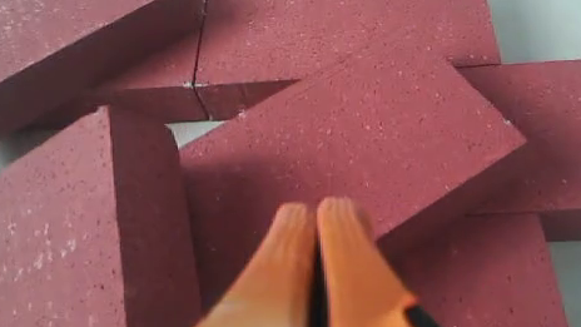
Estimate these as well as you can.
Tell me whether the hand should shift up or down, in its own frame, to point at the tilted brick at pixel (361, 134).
Down

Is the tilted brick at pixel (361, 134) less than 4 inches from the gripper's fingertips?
No

